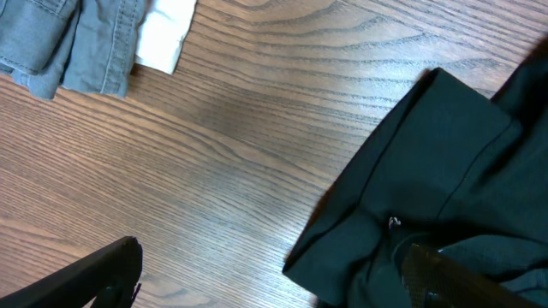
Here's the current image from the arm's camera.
Report the depth value at the cloth at pixel (443,171). (in centimetres) Roughly is fine.
21
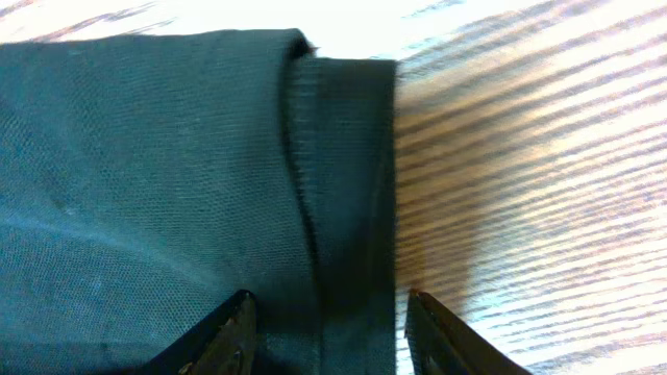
Report the depth value at the grey garment at pixel (156,218). (in centimetres) Roughly is fine.
8
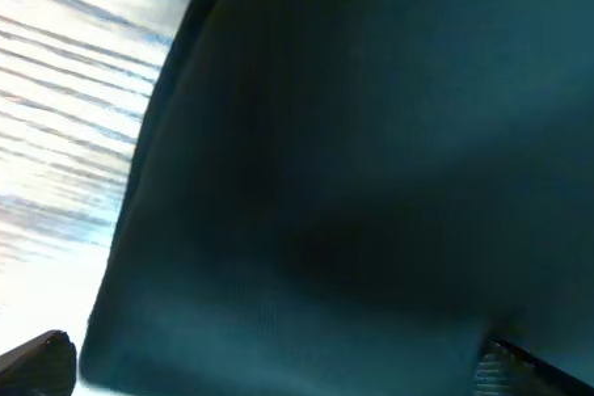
Report the depth value at the grey garment at pixel (413,180). (in centimetres) Roughly is fine.
12
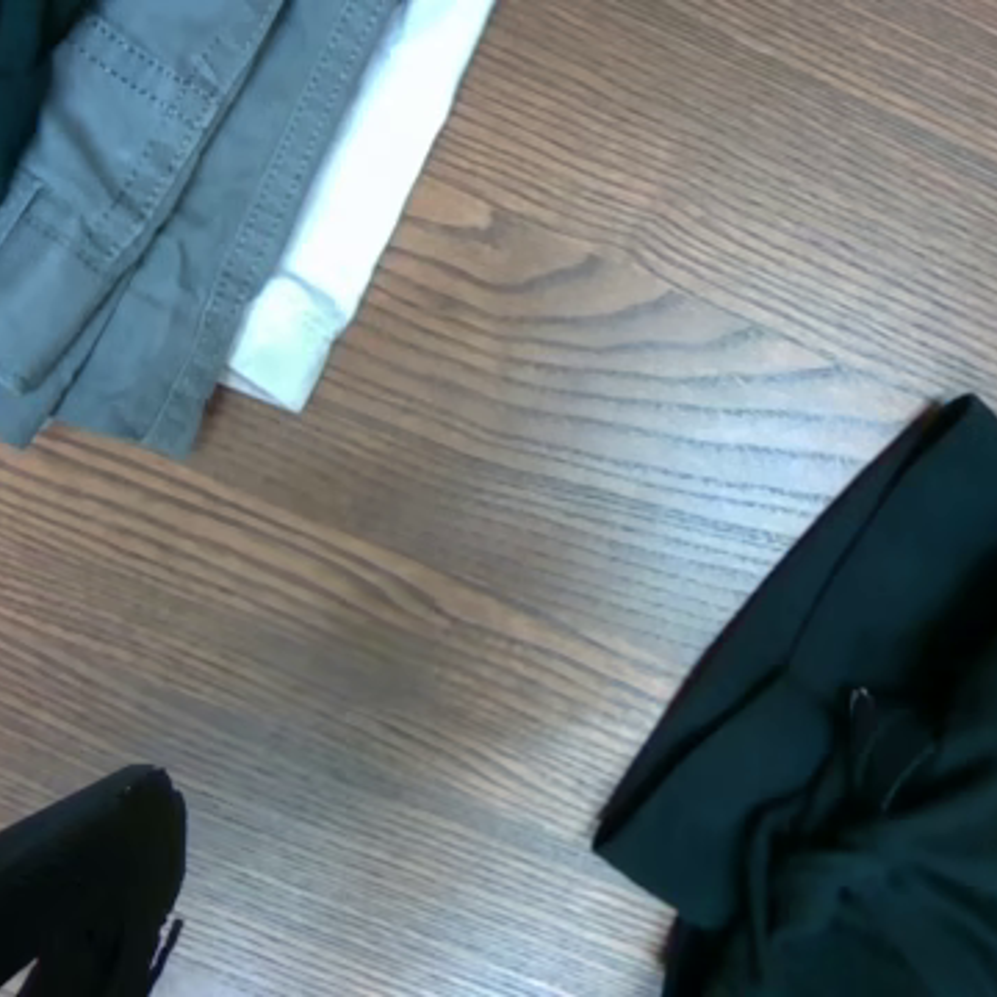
Report the depth value at the grey garment at pixel (78,322). (in centimetres) Roughly is fine.
24
